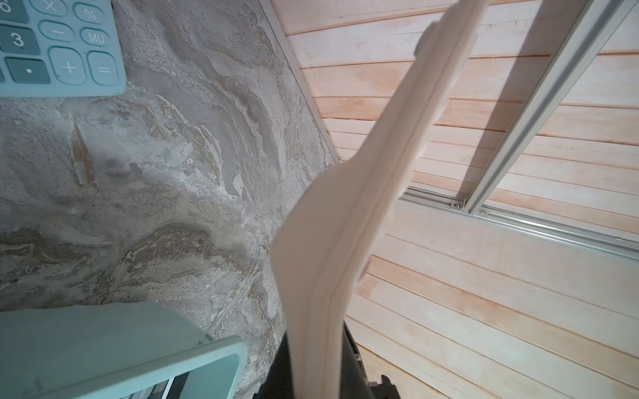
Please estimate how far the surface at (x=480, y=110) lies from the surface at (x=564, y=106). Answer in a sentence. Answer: The 3D distance between the surface at (x=480, y=110) and the surface at (x=564, y=106) comes to 3.9 inches.
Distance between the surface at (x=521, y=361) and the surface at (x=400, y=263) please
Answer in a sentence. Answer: Measured point to point, the surface at (x=521, y=361) and the surface at (x=400, y=263) are 12.6 inches apart.
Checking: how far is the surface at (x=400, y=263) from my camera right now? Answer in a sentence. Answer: The z-distance from the camera to the surface at (x=400, y=263) is 26.1 inches.
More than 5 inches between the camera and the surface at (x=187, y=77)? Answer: yes
